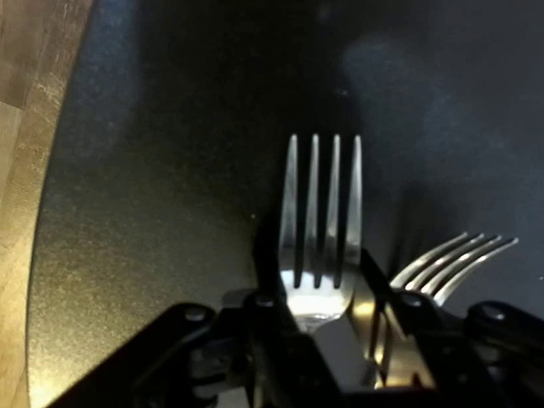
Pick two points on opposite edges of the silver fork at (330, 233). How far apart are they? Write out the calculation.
Actual size: about 2.5 cm
Endpoints: (280, 232), (361, 234)
Apparent size = sqrt((361 - 280)^2 + (234 - 232)^2) = 81 px
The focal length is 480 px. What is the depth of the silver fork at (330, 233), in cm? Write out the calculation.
Depth = focal length * actual size / apparent size = 480 * 2.5 / 81 = 14.8 cm
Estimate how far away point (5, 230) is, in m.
1.033
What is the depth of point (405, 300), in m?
0.129
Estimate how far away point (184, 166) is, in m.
0.151
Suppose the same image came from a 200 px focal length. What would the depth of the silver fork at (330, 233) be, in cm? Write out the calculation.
Depth = focal length * actual size / apparent size = 200 * 2.5 / 81 = 6.2 cm
